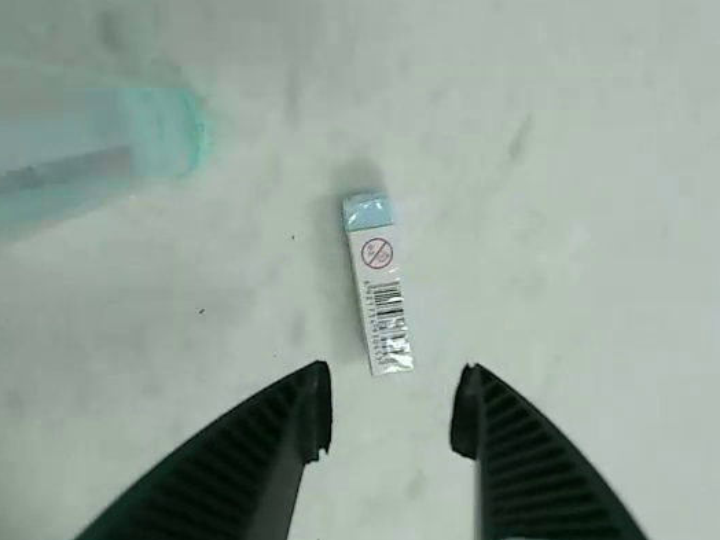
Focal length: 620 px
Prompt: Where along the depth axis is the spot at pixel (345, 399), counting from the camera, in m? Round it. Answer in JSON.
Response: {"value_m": 0.23}

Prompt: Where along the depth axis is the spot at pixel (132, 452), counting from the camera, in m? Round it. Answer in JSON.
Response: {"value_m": 0.23}

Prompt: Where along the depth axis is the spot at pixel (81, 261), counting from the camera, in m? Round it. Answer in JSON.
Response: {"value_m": 0.21}

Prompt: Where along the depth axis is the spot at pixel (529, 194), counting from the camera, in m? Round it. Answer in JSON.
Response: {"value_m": 0.21}

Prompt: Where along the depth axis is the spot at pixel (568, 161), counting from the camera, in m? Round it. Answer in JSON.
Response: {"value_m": 0.21}

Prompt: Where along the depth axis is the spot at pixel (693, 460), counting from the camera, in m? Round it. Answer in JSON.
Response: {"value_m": 0.25}

